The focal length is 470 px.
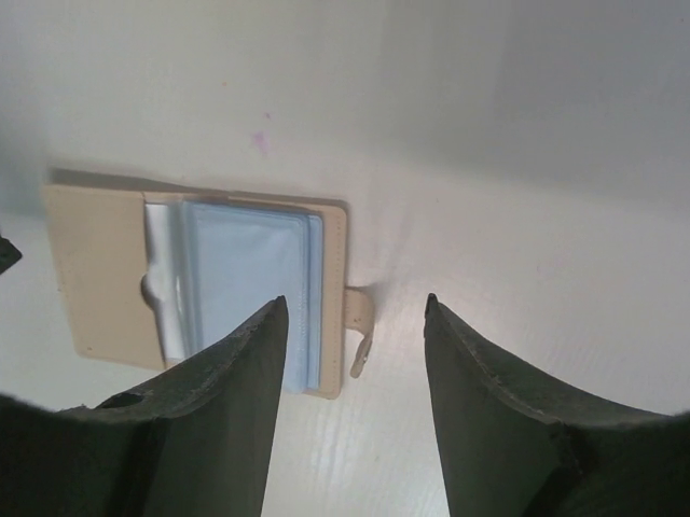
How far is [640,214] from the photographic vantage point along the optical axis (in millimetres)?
187

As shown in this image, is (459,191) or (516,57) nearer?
(516,57)

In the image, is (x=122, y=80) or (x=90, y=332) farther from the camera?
(x=90, y=332)

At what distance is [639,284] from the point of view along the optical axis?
0.645 feet

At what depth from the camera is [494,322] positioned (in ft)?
0.71

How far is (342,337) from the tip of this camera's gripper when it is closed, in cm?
9.0

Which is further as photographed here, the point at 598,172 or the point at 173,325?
the point at 173,325

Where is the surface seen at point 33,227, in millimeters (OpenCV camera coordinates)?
(-170, -17, 258)

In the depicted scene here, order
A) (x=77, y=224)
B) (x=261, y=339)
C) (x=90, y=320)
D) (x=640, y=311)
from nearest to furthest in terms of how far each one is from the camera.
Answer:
(x=261, y=339), (x=640, y=311), (x=77, y=224), (x=90, y=320)

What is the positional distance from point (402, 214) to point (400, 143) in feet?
0.10

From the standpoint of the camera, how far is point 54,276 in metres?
0.27

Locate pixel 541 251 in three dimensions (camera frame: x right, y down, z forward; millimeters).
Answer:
(87, -3, 201)

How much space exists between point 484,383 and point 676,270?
0.16m

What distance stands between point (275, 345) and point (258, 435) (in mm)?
26

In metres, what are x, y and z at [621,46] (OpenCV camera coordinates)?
(0.104, -0.080, 0.170)

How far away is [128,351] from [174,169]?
0.376ft

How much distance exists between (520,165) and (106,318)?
234 millimetres

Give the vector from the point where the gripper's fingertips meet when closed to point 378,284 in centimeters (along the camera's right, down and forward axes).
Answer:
(1.3, -0.4, 7.4)

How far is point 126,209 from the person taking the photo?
0.784 ft

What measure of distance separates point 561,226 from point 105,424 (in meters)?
0.19

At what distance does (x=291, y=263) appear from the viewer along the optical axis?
0.742 feet

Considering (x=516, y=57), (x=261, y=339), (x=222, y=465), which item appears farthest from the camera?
(x=516, y=57)

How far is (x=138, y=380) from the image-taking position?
0.28 m

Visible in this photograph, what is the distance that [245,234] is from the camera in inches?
8.88

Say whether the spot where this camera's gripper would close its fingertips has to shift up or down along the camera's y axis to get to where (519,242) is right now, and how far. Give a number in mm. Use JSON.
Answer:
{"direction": "up", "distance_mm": 24}

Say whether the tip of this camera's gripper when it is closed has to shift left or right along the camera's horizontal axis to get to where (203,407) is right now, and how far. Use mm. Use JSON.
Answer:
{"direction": "left", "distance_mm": 24}

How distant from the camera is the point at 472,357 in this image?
0.308 ft
